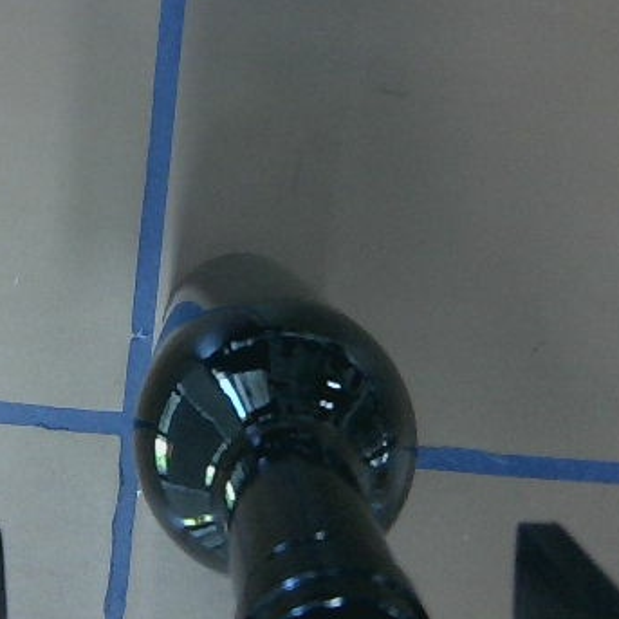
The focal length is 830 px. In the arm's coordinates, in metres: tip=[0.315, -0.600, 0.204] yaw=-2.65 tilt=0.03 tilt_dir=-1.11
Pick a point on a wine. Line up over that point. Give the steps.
Wine: at (266, 415)
Spot straight below the gripper: (253, 546)
Gap right in the picture ≈ 0.005 m
Gap up in the picture ≈ 0.016 m
Picture right, in the arm's axes = (cos(yaw), sin(yaw)) = (cos(-2.65), sin(-2.65)) = (-0.882, -0.472)
Picture up, in the arm's axes = (-sin(yaw), cos(yaw)) = (0.472, -0.882)
Move = gap right * picture right + gap up * picture up = 0.005 * (-0.882, -0.472) + 0.016 * (0.472, -0.882) = (0.003, -0.016) m
Goal = tip + move = (0.315, -0.600) + (0.003, -0.016) = (0.318, -0.616) m
Length of the move = sqrt(0.003^2 + (-0.016)^2) = 0.016 m
Lined up before the move (within 0.02 m)? 0.016 < 0.02, so yes
